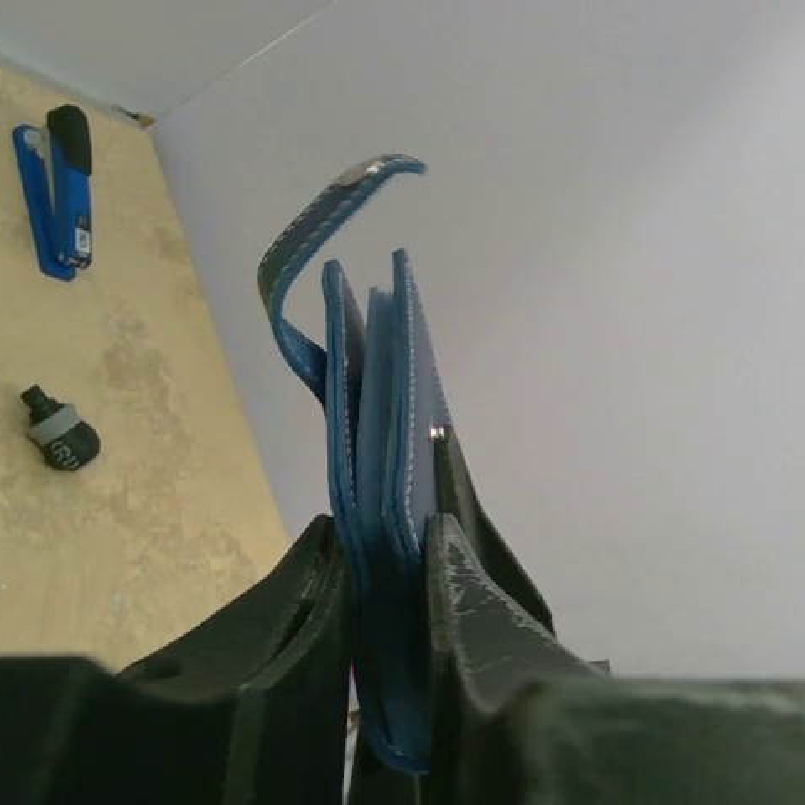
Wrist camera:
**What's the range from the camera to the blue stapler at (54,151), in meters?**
0.617m.

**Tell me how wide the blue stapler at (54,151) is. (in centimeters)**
5.7cm.

